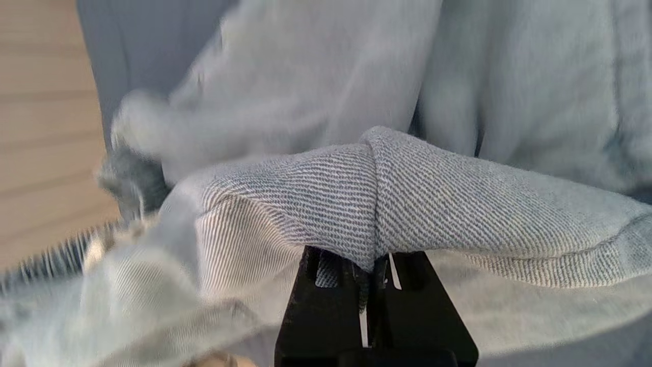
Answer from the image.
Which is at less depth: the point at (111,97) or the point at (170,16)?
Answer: the point at (170,16)
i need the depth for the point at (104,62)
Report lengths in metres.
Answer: 0.347 m
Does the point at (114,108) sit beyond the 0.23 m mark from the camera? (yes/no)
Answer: yes
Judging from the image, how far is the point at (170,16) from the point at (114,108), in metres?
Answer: 0.140 m
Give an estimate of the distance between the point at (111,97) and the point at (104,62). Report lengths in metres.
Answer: 0.035 m
